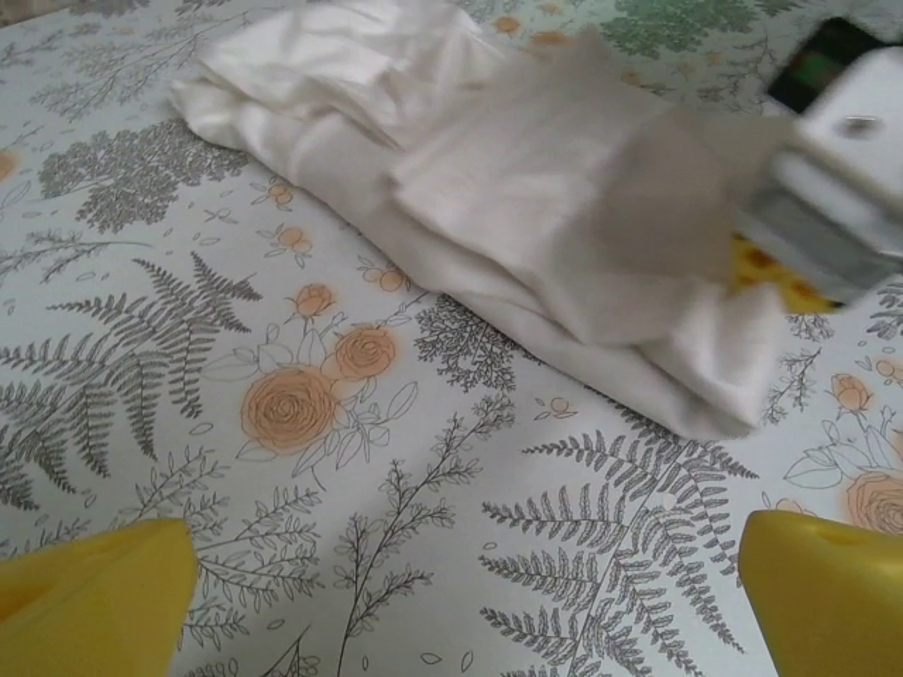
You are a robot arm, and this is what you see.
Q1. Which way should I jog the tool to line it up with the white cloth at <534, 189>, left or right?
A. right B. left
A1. A. right

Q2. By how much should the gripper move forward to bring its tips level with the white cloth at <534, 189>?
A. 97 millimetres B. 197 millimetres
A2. B. 197 millimetres

